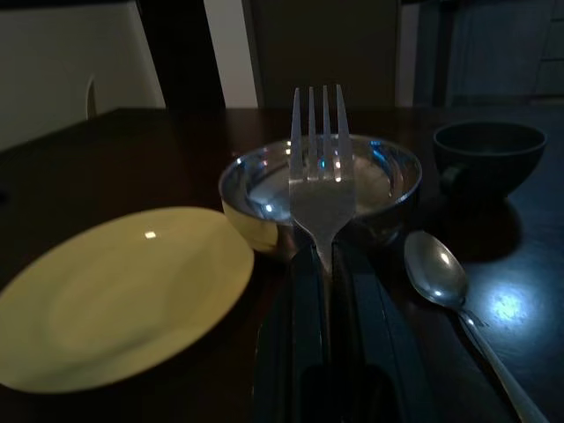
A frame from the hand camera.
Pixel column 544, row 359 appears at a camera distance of 19.1 cm.
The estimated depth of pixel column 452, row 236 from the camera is 29.3 cm.
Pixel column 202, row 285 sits 27.2 cm from the camera.
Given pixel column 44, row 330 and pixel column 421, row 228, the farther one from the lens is pixel column 421, row 228.
